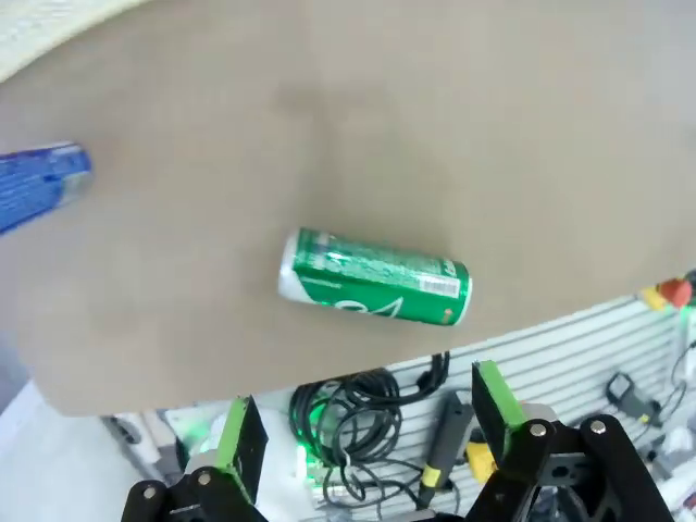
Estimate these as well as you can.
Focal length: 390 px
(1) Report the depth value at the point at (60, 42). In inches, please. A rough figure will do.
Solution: about 8 inches
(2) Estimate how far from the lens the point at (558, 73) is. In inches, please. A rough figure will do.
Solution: about 11 inches
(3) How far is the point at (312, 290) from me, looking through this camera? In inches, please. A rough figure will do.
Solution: about 10 inches
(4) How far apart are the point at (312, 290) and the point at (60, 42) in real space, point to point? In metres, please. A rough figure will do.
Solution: about 0.30 metres
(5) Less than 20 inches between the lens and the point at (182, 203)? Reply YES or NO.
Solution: YES
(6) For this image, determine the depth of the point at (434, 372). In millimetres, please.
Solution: about 507 millimetres
